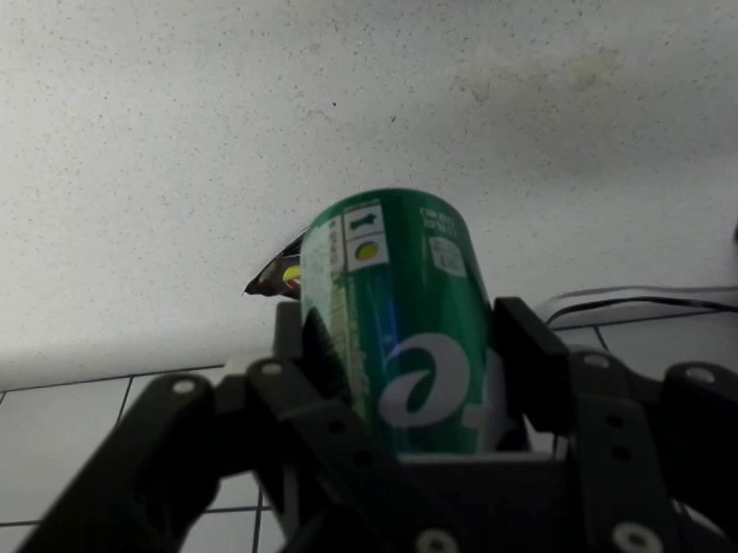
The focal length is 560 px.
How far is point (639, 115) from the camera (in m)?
0.505
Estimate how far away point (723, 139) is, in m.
0.518
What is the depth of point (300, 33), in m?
0.468
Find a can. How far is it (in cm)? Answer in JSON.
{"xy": [399, 269], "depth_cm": 14.8}
